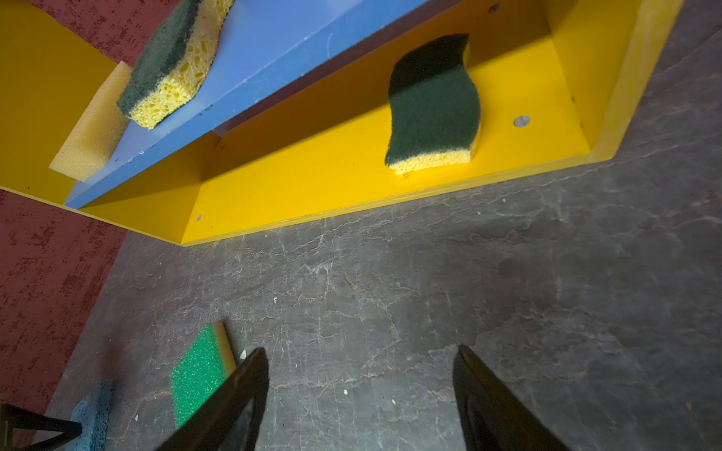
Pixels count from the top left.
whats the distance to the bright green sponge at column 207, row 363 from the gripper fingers Around 22.7 cm
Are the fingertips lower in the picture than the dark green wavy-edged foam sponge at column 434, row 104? Yes
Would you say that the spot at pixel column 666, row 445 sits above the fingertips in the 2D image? No
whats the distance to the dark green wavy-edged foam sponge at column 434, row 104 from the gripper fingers Around 17.8 cm
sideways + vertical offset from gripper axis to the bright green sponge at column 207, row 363 Left 14.8 cm, then down 14.0 cm
